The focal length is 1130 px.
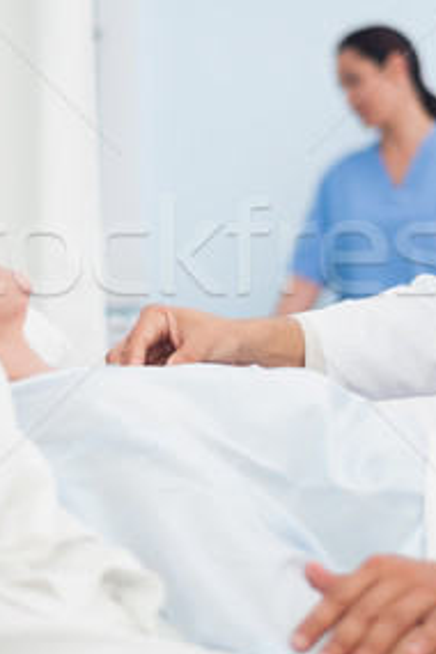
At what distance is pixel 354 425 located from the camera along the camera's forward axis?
1.00m

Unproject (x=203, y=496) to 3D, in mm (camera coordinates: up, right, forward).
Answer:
(-125, -11, 844)

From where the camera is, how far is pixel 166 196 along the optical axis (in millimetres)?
2359

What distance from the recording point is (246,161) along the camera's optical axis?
2.47 m

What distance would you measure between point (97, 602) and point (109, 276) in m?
1.11

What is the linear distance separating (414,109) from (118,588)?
1.46m

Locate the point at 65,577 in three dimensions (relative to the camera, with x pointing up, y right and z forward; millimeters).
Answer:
(-161, -98, 741)

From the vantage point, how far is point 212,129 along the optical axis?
2495mm

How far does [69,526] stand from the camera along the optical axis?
0.76 metres

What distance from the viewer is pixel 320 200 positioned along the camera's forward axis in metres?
2.05

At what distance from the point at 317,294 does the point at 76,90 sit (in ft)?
2.11

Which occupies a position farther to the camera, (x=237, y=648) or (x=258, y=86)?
(x=258, y=86)

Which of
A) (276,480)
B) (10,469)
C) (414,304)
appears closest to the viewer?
(10,469)

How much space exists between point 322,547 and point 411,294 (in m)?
0.57

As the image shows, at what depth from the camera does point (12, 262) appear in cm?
167

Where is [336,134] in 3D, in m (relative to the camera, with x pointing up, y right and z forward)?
(0.43, 0.27, 2.52)

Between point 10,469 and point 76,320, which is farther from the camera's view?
point 76,320

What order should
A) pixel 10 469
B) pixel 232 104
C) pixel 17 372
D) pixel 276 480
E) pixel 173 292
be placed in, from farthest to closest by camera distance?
1. pixel 232 104
2. pixel 173 292
3. pixel 17 372
4. pixel 276 480
5. pixel 10 469

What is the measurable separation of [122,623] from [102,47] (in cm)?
197

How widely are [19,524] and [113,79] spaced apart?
189 centimetres

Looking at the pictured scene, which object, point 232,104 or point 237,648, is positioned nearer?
point 237,648

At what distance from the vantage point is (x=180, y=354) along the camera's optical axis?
1169 mm

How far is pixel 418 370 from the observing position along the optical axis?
129 cm
